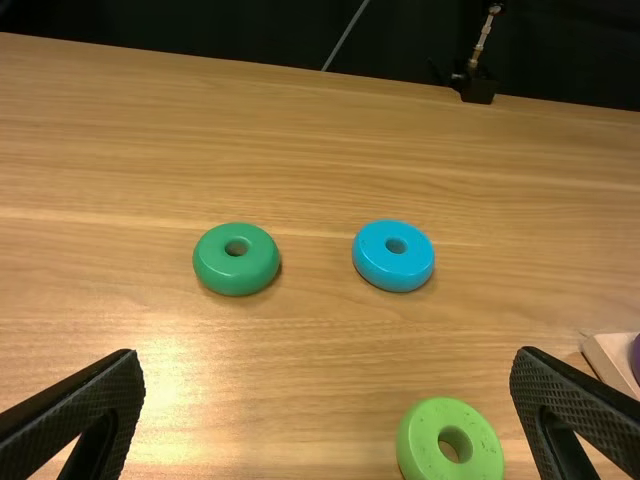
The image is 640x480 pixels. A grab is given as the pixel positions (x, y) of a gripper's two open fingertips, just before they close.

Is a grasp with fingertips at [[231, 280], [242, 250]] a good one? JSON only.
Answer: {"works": false, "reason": "too_narrow"}

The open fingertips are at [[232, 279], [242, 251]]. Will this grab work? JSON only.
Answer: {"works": false, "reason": "too_narrow"}

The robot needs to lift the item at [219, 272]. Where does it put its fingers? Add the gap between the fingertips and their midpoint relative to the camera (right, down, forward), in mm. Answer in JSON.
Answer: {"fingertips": [[177, 266], [292, 263]], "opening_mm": 78, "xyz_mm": [-60, 18, 272]}

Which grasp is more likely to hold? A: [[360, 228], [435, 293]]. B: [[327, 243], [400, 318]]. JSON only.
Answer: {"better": "A", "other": "slips"}

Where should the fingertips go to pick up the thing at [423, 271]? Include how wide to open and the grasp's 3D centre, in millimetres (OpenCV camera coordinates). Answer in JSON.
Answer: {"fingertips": [[340, 242], [443, 280]], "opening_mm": 82, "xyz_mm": [51, 17, 296]}

